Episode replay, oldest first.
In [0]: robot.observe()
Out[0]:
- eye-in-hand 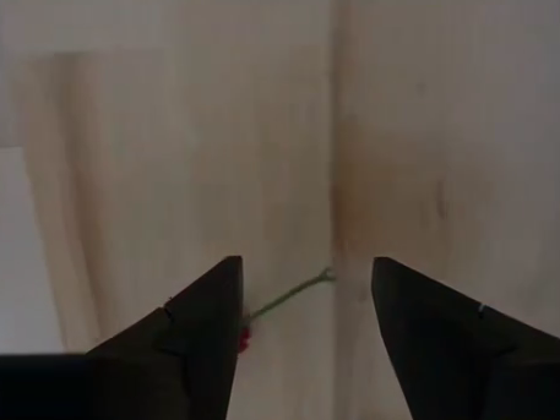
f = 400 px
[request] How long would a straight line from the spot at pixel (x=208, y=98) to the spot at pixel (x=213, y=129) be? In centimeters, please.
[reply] 0.9 cm
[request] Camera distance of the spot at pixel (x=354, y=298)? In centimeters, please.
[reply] 12.9 cm
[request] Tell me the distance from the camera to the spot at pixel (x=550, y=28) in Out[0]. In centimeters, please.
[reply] 10.7 cm
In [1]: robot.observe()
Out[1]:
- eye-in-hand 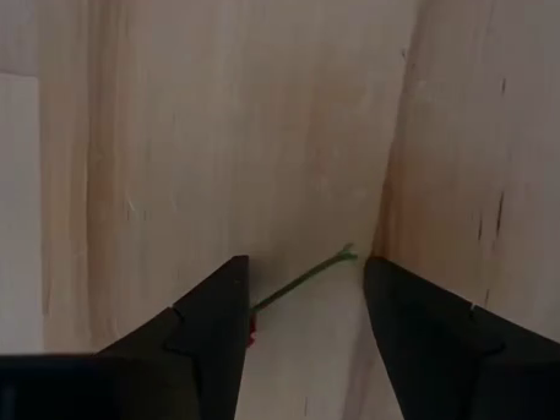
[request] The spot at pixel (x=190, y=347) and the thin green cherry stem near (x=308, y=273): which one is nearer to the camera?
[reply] the spot at pixel (x=190, y=347)
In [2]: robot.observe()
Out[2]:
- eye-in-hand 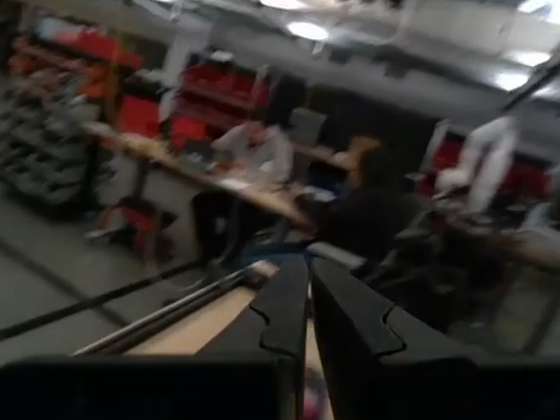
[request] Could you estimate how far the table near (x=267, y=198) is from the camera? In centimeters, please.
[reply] 229.6 cm
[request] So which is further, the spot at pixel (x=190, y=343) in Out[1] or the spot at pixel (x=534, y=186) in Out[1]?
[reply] the spot at pixel (x=534, y=186) in Out[1]
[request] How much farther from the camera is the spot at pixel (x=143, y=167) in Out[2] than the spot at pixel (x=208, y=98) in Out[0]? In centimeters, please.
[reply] 292.7 cm
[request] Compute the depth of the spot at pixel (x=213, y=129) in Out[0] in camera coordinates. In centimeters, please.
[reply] 11.7 cm
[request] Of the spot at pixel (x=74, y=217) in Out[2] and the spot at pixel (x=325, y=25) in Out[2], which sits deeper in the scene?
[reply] the spot at pixel (x=325, y=25) in Out[2]
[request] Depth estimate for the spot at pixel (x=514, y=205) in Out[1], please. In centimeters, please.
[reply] 10.7 cm
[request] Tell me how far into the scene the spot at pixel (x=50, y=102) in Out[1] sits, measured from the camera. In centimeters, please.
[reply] 10.3 cm
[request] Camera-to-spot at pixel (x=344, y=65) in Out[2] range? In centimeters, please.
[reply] 504.9 cm
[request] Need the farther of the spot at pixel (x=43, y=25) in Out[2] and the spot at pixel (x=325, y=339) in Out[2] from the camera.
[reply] the spot at pixel (x=43, y=25) in Out[2]
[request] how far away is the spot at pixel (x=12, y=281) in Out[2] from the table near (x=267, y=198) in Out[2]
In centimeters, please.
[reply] 144.2 cm
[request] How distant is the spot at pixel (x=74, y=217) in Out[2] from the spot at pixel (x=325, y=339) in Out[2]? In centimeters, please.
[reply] 347.0 cm
